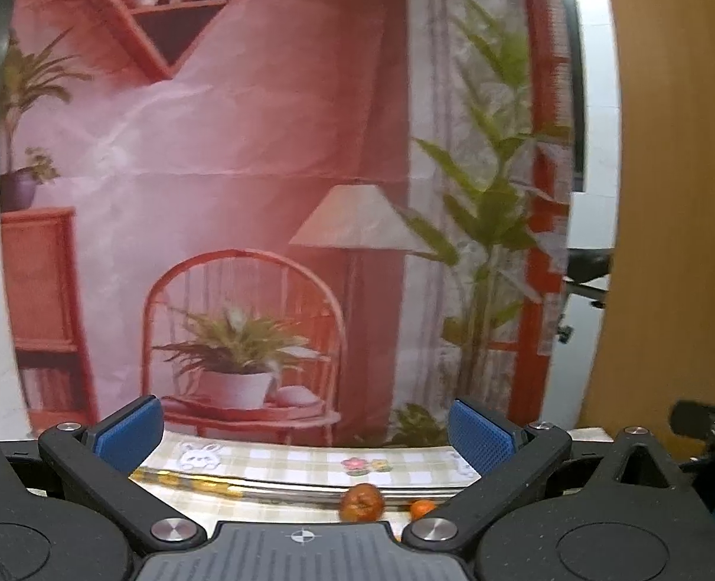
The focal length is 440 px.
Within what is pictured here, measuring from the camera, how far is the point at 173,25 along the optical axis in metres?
0.675

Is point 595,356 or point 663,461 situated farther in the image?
point 595,356

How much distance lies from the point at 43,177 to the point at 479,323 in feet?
3.127

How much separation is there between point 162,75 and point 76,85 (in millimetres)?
186

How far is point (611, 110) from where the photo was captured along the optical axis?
3.846 ft

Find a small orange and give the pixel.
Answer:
(423, 510)

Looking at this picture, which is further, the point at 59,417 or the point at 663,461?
the point at 59,417

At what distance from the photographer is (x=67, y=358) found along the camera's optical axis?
778 mm

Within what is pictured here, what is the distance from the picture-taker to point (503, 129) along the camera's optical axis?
830 mm

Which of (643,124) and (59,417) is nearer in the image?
(643,124)

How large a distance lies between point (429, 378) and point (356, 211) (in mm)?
387

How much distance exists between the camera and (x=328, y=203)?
80.7cm

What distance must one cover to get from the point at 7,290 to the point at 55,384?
9.28 inches

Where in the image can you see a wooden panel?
[679,162]

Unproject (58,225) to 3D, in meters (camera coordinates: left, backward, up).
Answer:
(0.584, -0.717, 0.133)

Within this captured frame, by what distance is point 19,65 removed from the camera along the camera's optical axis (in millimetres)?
624

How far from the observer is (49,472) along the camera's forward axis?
7.3cm

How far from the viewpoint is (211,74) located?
2.350 feet

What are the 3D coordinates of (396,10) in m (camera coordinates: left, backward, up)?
(-0.093, -0.739, 0.549)
